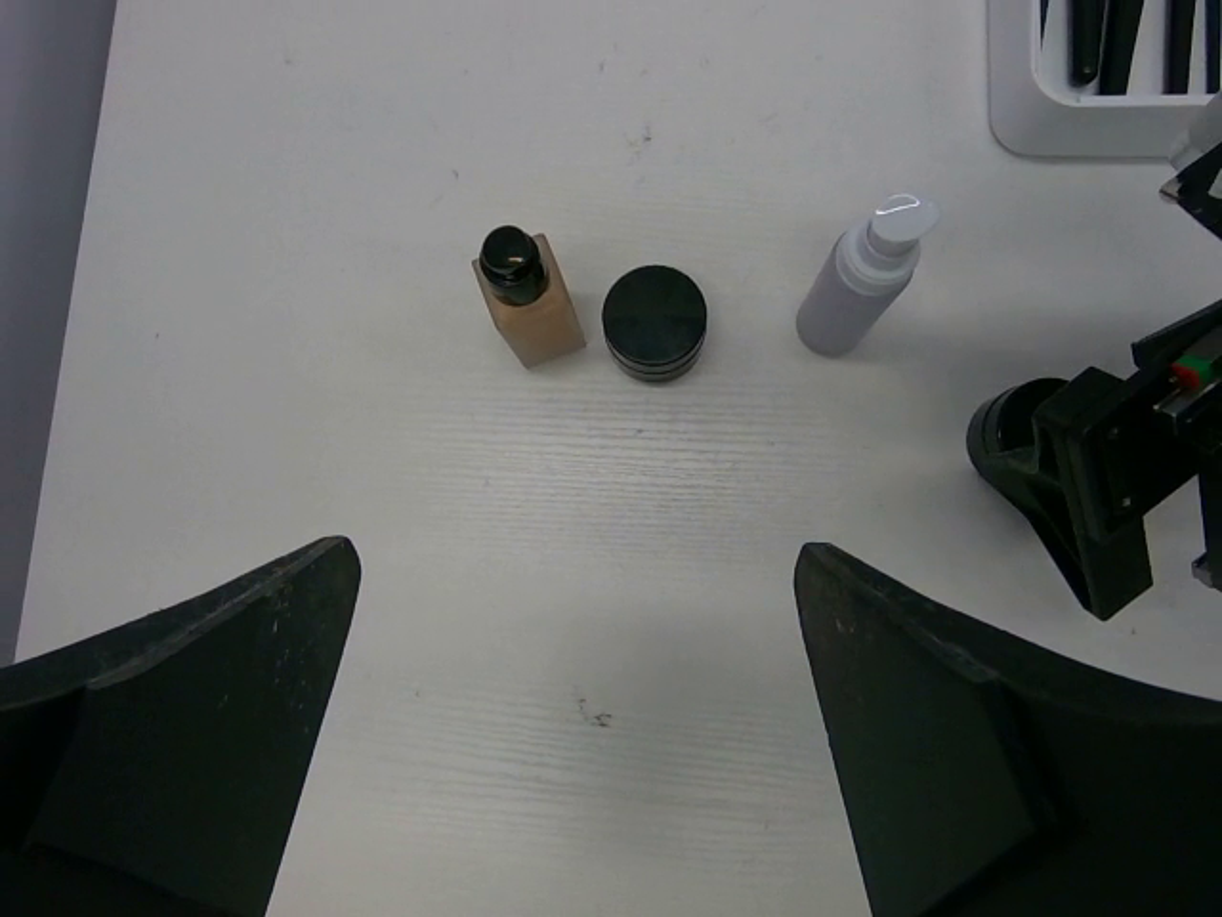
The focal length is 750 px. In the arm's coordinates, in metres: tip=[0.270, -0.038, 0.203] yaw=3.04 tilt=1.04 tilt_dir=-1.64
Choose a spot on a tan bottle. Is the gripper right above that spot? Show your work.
Tan bottle: pixel (520, 276)
Where the gripper would land: (613, 574)
Gap right in the picture ≈ -0.031 m
Gap up in the picture ≈ 0.102 m
Picture right, in the arm's axes = (cos(yaw), sin(yaw)) = (cos(3.04), sin(3.04)) = (-0.995, 0.101)
Picture up, in the arm's axes = (-sin(yaw), cos(yaw)) = (-0.101, -0.995)
Move = gap right × picture right + gap up × picture up = -0.031 × (-0.995, 0.101) + 0.102 × (-0.101, -0.995) = (0.021, -0.105) m
Goal = tip + move = (0.270, -0.038) + (0.021, -0.105) = (0.291, -0.143) m
Length of the move = √(0.021² + (-0.105)²) = 0.107 m
Lined up (within 0.02 m)? 0.107 ≥ 0.02, so no
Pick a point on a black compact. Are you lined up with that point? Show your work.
Black compact: pixel (655, 314)
Where the gripper would land: (613, 574)
Gap right in the picture ≈ 0.018 m
Gap up in the picture ≈ 0.108 m
Picture right, in the arm's axes = (cos(yaw), sin(yaw)) = (cos(3.04), sin(3.04)) = (-0.995, 0.101)
Picture up, in the arm's axes = (-sin(yaw), cos(yaw)) = (-0.101, -0.995)
Move = gap right × picture right + gap up × picture up = 0.018 × (-0.995, 0.101) + 0.108 × (-0.101, -0.995) = (-0.029, -0.106) m
Goal = tip + move = (0.270, -0.038) + (-0.029, -0.106) = (0.241, -0.144) m
Length of the move = √((-0.029)² + (-0.106)²) = 0.110 m
Lined up (within 0.02 m)? 0.110 ≥ 0.02, so no
